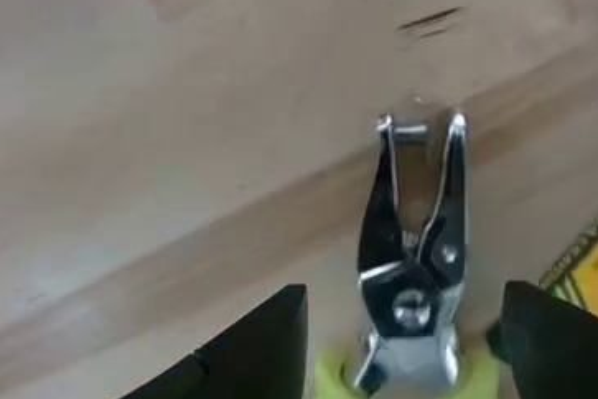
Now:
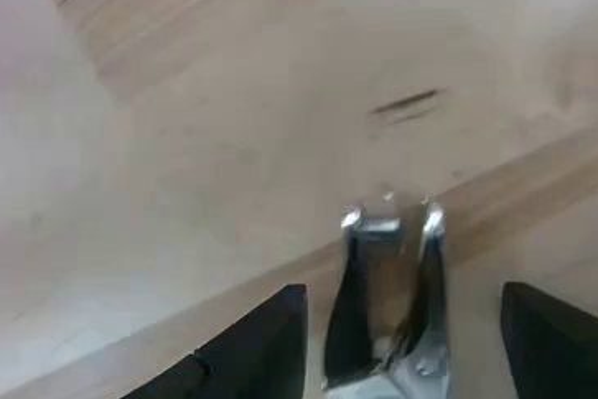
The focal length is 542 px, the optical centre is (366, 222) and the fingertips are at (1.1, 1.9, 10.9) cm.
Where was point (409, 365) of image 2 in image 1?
[433, 254]
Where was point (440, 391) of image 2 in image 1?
[460, 278]
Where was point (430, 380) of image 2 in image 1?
[452, 267]
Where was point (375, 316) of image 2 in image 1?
[404, 213]
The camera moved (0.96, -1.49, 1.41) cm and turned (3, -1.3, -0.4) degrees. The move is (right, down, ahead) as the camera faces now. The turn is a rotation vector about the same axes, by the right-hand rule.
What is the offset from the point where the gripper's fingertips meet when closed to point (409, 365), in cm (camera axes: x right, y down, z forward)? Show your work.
In image 1: (433, 254)
Lens distortion: small
Without the rotation = (433, 254) rotated by (-3, 1.3, 0.4) degrees = (446, 283)
Parallax in y = 283 − 365 = -82 px
Pixels from centre = 283 − 222 = 61 px
Depth = (focal length × move down − pixels from centre × move ahead) / parallax = (542 × (-1.49) − 61 × 1.41) / (-82) = (-807.58 − 86.01) / (-82) = -893.59 / (-82) = 10.9 cm
Right of the camera = (x − centre x) × depth / focal length = (409 − 366) × 10.9 / 542 = 0.9 cm
Down from the camera = (y − centre y) × depth / focal length = (365 − 222) × 10.9 / 542 = 2.9 cm
From the fingertips = (right, down, depth) − fingertips = (0.9, 2.9, 10.9) − (1.1, 1.9, 10.9) = (-0.2, 1.0, 0.0) cm
Would the fingertips close on that exact spot? yes
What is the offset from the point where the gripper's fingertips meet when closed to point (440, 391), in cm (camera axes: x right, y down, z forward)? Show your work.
In image 1: (460, 278)
Lens distortion: small
Without the rotation = (460, 278) rotated by (-3, 1.3, 0.4) degrees = (473, 308)
Parallax in y = 308 − 391 = -83 px
Pixels from centre = 308 − 222 = 86 px
Depth = (focal length × move down − pixels from centre × move ahead) / parallax = (542 × (-1.49) − 86 × 1.41) / (-83) = (-807.58 − 121.26) / (-83) = -928.84 / (-83) = 11.2 cm
Right of the camera = (x − centre x) × depth / focal length = (440 − 366) × 11.2 / 542 = 1.5 cm
Down from the camera = (y − centre y) × depth / focal length = (391 − 222) × 11.2 / 542 = 3.5 cm
From the fingertips = (right, down, depth) − fingertips = (1.5, 3.5, 11.2) − (1.1, 1.9, 10.9) = (0.4, 1.6, 0.3) cm
Would the fingertips close on that exact spot? maybe
